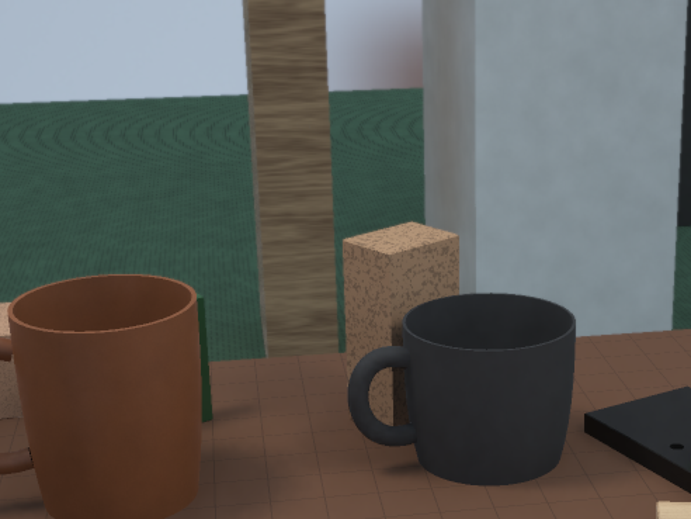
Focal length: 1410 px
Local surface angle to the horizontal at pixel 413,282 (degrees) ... 90
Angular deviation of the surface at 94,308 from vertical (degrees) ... 1
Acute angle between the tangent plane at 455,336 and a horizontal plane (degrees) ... 88
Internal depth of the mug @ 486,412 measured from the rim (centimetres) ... 6
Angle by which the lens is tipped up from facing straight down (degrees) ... 73
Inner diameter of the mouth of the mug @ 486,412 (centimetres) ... 8
